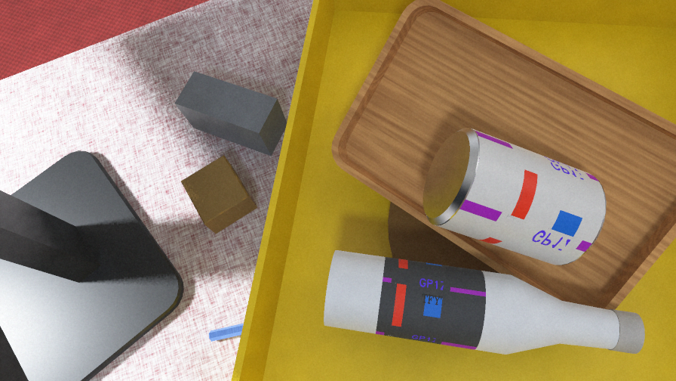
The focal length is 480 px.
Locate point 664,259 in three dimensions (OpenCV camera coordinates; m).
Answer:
(0.292, 0.062, 0.425)

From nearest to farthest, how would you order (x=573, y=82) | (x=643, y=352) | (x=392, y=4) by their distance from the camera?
1. (x=573, y=82)
2. (x=643, y=352)
3. (x=392, y=4)

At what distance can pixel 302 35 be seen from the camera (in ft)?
1.83

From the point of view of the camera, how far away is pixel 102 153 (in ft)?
1.73

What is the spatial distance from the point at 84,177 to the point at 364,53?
13.12 inches

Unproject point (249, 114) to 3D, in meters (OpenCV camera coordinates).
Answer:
(-0.087, -0.074, 0.466)

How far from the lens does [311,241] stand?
464mm

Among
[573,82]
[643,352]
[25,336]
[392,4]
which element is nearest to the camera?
[573,82]

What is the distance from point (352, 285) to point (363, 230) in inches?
4.60

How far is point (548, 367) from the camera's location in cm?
40.3

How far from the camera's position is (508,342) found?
34.1cm

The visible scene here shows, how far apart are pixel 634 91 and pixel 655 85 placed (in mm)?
23

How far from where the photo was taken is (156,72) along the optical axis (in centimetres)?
56.1

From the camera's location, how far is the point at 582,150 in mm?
384

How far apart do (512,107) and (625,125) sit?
0.09 m

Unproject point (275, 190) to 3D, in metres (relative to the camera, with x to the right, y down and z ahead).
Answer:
(-0.054, 0.000, 0.409)

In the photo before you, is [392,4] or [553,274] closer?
[553,274]

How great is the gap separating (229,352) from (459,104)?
0.30 meters

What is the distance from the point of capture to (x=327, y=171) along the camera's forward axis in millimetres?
489

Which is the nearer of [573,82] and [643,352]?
[573,82]

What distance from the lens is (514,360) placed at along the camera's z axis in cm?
40.8

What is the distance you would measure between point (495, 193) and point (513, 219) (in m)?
0.02

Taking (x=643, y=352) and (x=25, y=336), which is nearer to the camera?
(x=643, y=352)
